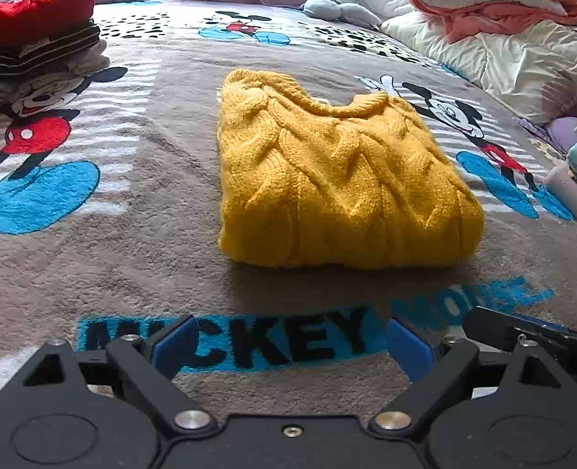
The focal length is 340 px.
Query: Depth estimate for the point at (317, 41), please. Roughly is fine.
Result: Around 25 inches.
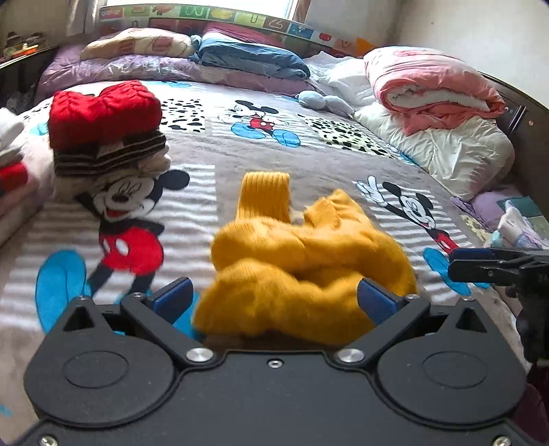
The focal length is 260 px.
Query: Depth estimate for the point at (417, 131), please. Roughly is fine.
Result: Around 32 inches.
